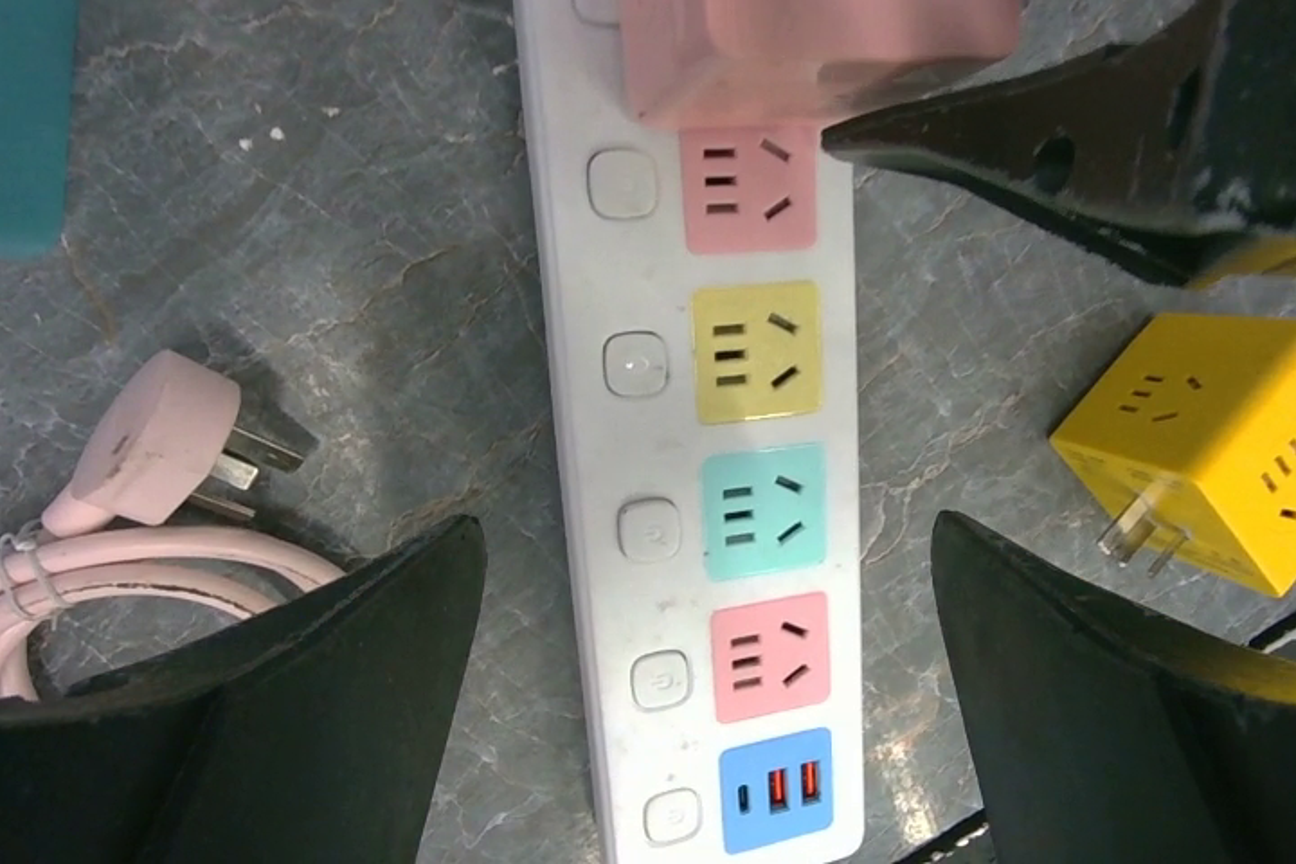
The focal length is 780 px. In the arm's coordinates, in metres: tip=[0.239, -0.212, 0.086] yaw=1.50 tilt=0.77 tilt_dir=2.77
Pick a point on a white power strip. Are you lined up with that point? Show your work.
White power strip: pixel (710, 504)
Going straight down, the gripper lands at: (653, 480)
Offset right in the image ~ 0.015 m
Offset up in the image ~ -0.007 m
Image right, in the arm's axes = (cos(yaw), sin(yaw)) = (cos(1.50), sin(1.50)) = (0.071, 0.997)
Image up, in the arm's axes = (-sin(yaw), cos(yaw)) = (-0.997, 0.071)
Move = offset right * image right + offset up * image up = 0.015 * (0.071, 0.997) + (-0.007) * (-0.997, 0.071) = (0.008, 0.014) m
Target = tip + move = (0.239, -0.212) + (0.008, 0.014) = (0.247, -0.198) m
Distance to move = sqrt(0.008**2 + 0.014**2) = 0.016 m
Lined up (within 0.02 m)? 0.016 < 0.02, so yes
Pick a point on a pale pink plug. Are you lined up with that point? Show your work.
Pale pink plug: pixel (731, 62)
Going straight down, the gripper lands at: (653, 480)
Offset right in the image ~ 0.002 m
Offset up in the image ~ 0.081 m
Image right, in the arm's axes = (cos(yaw), sin(yaw)) = (cos(1.50), sin(1.50)) = (0.071, 0.997)
Image up, in the arm's axes = (-sin(yaw), cos(yaw)) = (-0.997, 0.071)
Move = offset right * image right + offset up * image up = 0.002 * (0.071, 0.997) + 0.081 * (-0.997, 0.071) = (-0.081, 0.008) m
Target = tip + move = (0.239, -0.212) + (-0.081, 0.008) = (0.158, -0.204) m
Distance to move = sqrt((-0.081)**2 + 0.008**2) = 0.081 m
Lined up (within 0.02 m)? 0.081 >= 0.02, so no
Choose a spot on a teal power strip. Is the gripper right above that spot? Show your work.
Teal power strip: pixel (15, 90)
Going straight down, the gripper lands at: (653, 480)
Offset right in the image ~ -0.125 m
Offset up in the image ~ 0.086 m
Image right, in the arm's axes = (cos(yaw), sin(yaw)) = (cos(1.50), sin(1.50)) = (0.071, 0.997)
Image up, in the arm's axes = (-sin(yaw), cos(yaw)) = (-0.997, 0.071)
Move = offset right * image right + offset up * image up = -0.125 * (0.071, 0.997) + 0.086 * (-0.997, 0.071) = (-0.095, -0.119) m
Target = tip + move = (0.239, -0.212) + (-0.095, -0.119) = (0.144, -0.331) m
Distance to move = sqrt((-0.095)**2 + (-0.119)**2) = 0.152 m
Lined up (within 0.02 m)? 0.152 >= 0.02, so no
